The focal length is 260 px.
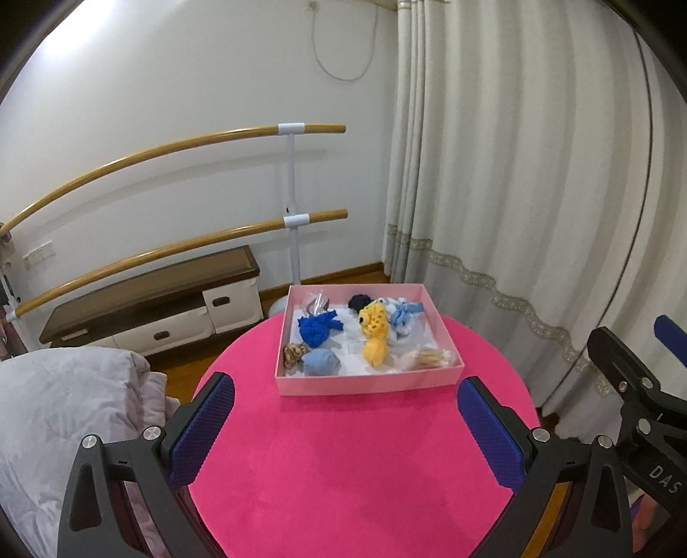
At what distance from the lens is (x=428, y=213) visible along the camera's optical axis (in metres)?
1.325

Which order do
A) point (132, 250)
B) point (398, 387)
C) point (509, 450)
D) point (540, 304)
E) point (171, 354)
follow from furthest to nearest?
point (171, 354) > point (132, 250) > point (540, 304) > point (398, 387) > point (509, 450)

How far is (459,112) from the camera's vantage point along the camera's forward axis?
876 millimetres

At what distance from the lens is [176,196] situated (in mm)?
1087

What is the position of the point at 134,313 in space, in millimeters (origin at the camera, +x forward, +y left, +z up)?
(1142, 1179, -127)

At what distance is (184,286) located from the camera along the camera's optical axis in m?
1.208

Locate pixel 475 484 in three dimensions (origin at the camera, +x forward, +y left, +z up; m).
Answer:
(0.295, -0.192, -0.293)

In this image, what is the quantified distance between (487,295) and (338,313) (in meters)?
0.882

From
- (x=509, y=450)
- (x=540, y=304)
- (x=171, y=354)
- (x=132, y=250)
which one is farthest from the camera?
(x=171, y=354)

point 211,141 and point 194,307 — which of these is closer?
point 211,141

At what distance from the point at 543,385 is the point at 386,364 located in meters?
0.971

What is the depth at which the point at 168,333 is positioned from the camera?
4.135 ft

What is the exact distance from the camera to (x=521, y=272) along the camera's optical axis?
0.940 meters

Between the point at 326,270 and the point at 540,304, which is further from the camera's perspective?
the point at 326,270

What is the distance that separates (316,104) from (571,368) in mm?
1685

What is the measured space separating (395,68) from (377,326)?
148.2cm

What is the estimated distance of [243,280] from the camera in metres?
1.319

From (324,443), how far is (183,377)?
133.0 centimetres

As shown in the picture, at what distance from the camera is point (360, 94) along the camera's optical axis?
1178 mm

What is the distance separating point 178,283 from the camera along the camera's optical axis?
122.6cm

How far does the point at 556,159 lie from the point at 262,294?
1711mm

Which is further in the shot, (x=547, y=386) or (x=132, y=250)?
(x=132, y=250)

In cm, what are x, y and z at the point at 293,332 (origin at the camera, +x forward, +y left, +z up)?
(55.1, 11.4, -8.8)
